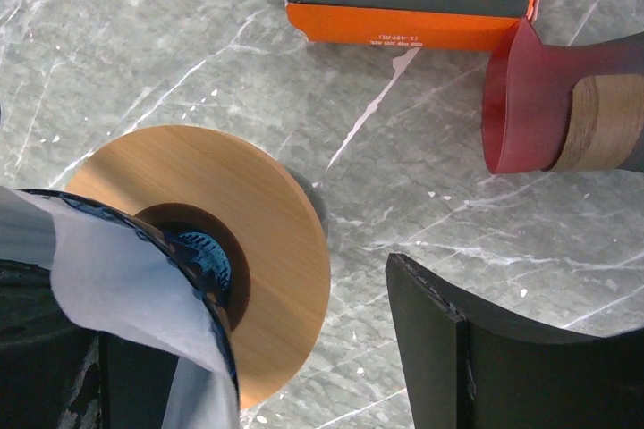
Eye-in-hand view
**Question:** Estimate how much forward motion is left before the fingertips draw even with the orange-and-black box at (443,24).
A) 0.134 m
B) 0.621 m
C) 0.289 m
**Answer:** A) 0.134 m

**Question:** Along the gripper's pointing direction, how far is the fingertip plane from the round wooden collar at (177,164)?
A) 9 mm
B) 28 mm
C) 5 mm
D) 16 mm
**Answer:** B) 28 mm

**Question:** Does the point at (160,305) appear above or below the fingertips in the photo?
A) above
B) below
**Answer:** B) below

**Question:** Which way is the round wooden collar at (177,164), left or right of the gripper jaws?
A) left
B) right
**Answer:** A) left

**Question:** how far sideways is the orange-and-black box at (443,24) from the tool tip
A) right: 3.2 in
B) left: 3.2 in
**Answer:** A) right: 3.2 in

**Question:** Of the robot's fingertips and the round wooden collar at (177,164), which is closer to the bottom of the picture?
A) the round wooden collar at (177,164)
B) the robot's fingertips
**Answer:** B) the robot's fingertips

